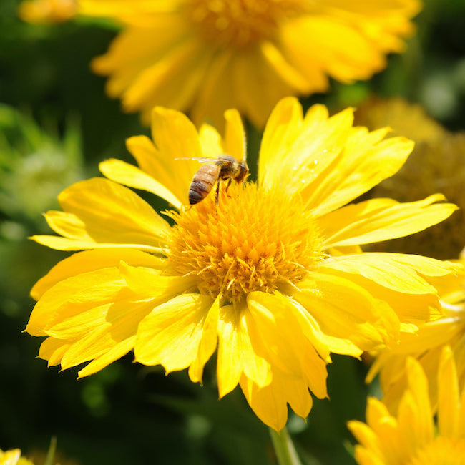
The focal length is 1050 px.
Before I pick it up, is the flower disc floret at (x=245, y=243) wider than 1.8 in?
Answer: No
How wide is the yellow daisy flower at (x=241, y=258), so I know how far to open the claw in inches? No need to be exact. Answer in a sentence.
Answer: My estimate is 3 in.
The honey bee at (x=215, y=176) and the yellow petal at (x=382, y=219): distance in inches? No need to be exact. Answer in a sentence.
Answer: I'd say 1 in.
